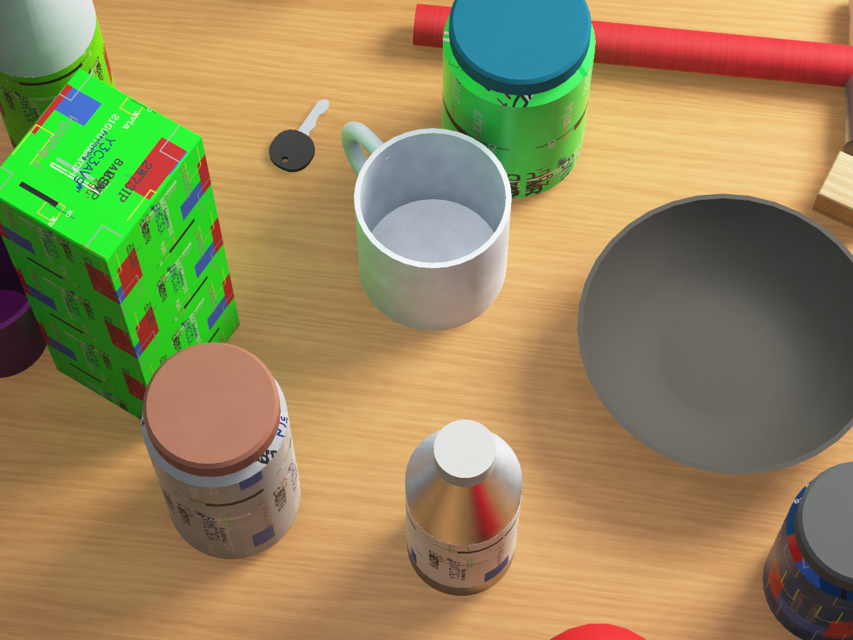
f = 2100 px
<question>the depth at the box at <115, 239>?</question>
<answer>97.2 cm.</answer>
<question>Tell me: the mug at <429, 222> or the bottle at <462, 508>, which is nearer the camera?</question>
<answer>The bottle.</answer>
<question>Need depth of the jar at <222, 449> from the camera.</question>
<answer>101.3 cm.</answer>
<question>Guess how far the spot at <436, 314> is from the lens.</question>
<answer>117.2 cm.</answer>
